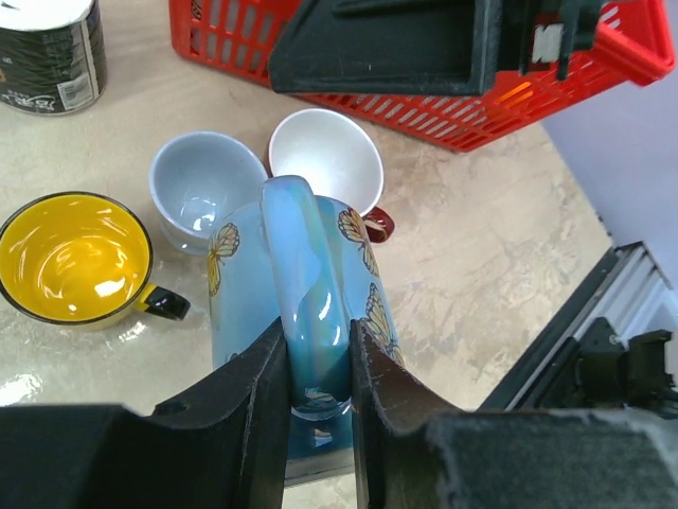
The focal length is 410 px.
I'm trying to tell which is farther from the camera, point (57,444) or point (451,335).
(1) point (57,444)
(2) point (451,335)

2

Which has the larger depth value, point (257,160) or point (496,17)?
(1) point (496,17)
(2) point (257,160)

2

How far does point (34,115) lie from the point of view of this shot?
(1) 13.7in
(2) 7.0in

1

From where this photo was taken, how far away is point (568,42)?
(1) 4.5in
(2) 8.1in

1

What depth would a depth sensor at the camera report for point (112,348)?
(1) 13.1in
(2) 37.3in
(3) 22.1in

1

For the log: distance between point (257,160) and point (451,335)?
(1) 25.1in
(2) 11.9in

2

Point (568,42) from point (112,348), distance?
(1) 14.1in
(2) 3.9in
(3) 7.5in
(4) 2.1in

1

